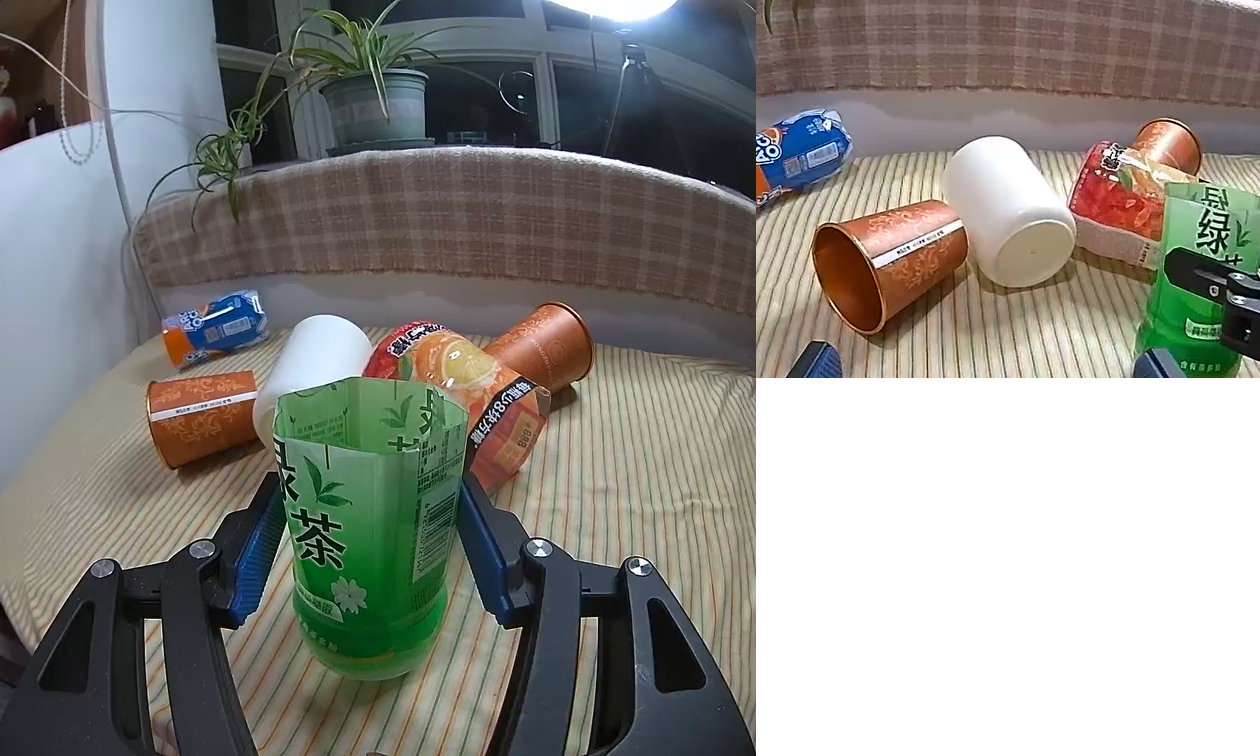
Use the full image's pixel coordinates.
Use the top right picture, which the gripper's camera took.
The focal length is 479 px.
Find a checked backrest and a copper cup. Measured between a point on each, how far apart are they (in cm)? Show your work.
Checked backrest: at (982, 39), depth: about 44.0 cm
Copper cup: at (889, 265), depth: about 26.3 cm
Difference in the image plane: about 21.0 cm
Depth difference = 44.0 - 26.3 = 17.7 cm
Straight-line distance = sqrt(difference in the image plane^2 + depth difference^2) = sqrt(21.0^2 + 17.7^2) = 27.5 cm
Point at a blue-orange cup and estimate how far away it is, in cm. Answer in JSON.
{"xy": [780, 164], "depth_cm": 36.7}
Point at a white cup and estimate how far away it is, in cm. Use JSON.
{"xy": [1009, 210], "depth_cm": 29.7}
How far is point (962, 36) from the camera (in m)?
0.435
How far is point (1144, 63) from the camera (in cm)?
46.9
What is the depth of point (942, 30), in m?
0.428
